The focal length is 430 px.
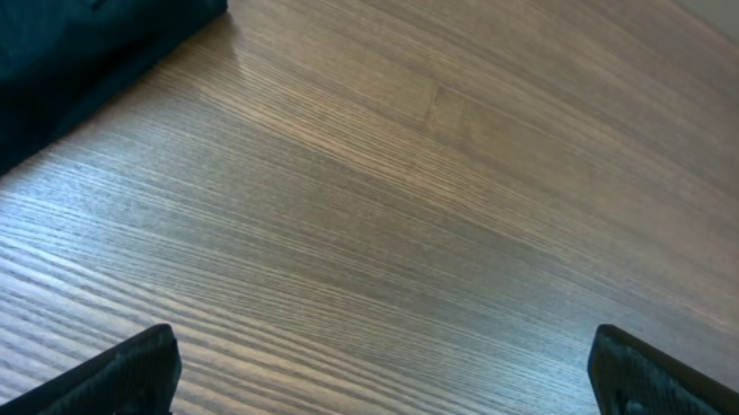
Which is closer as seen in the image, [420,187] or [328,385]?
[328,385]

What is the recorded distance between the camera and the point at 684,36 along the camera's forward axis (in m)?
0.487

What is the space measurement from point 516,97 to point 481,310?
193mm

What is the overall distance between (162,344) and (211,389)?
6.96 inches

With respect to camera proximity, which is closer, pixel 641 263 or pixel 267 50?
pixel 267 50

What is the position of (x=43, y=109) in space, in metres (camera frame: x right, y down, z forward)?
(-0.178, -0.054, 0.238)

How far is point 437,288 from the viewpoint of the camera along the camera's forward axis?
305 mm

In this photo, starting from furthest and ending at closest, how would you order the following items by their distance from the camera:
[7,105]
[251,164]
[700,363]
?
[700,363]
[251,164]
[7,105]

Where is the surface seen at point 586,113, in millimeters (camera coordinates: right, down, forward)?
(210, -91, 399)

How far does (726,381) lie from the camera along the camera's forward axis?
369 millimetres

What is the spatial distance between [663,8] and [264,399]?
59.3cm

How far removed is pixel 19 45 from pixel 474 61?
1.024 ft

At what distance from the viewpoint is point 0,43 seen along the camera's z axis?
7.99 inches

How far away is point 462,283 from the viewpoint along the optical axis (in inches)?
12.27

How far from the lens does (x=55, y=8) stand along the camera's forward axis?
21.4 centimetres

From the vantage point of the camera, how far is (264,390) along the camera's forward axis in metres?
0.254

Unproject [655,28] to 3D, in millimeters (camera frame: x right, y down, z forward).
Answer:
(334, -209, 473)

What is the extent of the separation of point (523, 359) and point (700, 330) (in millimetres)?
200

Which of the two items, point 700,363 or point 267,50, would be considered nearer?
point 267,50

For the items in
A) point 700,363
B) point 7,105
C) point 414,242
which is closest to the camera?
point 7,105

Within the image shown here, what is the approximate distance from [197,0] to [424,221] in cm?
20.4

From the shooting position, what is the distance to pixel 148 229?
256mm

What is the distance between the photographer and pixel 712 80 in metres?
0.483
